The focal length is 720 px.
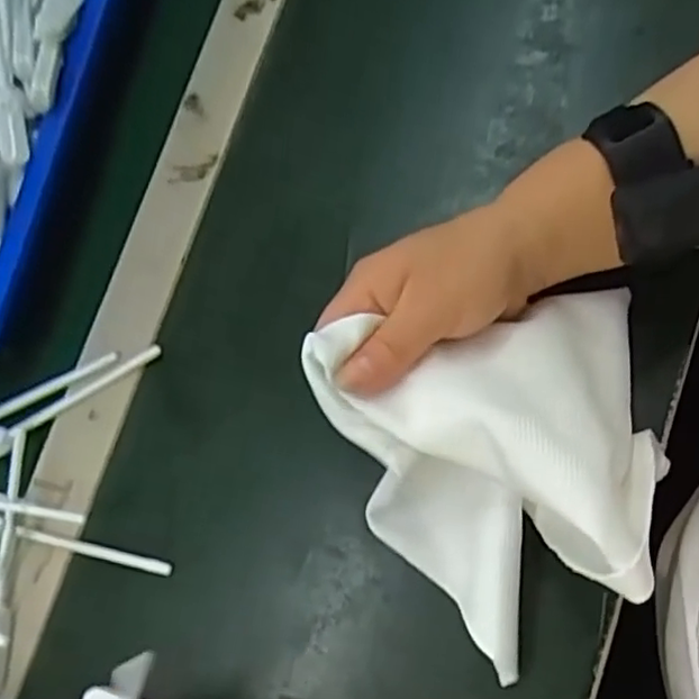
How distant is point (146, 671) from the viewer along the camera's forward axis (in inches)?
15.41

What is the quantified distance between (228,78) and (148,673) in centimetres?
35.5

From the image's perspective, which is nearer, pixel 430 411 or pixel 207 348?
pixel 430 411

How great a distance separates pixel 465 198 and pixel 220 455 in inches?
8.06

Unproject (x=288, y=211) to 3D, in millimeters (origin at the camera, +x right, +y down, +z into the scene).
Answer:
(-32, -79, 466)

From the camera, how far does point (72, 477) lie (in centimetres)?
44.1

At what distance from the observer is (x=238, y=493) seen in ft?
1.364

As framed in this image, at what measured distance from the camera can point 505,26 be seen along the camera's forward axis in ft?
1.507

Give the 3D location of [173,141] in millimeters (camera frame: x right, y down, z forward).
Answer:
(-101, -121, 494)

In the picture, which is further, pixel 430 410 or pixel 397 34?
pixel 397 34

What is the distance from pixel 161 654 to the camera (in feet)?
1.294

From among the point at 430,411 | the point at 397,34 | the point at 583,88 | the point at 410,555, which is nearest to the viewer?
the point at 430,411

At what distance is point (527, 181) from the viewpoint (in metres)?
0.346

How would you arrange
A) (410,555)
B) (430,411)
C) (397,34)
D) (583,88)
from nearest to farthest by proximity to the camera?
(430,411) < (410,555) < (583,88) < (397,34)

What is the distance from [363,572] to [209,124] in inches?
11.47

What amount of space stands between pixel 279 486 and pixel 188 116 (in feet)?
0.791

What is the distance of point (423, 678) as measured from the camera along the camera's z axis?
0.351 m

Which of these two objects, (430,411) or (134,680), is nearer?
(430,411)

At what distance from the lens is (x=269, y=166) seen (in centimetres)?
46.7

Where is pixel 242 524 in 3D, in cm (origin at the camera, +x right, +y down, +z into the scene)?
(-5.8, 9.9, 40.9)

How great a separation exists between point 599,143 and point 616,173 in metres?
0.022

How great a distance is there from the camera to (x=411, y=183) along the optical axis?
44.7 cm

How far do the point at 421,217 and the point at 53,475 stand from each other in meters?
0.258
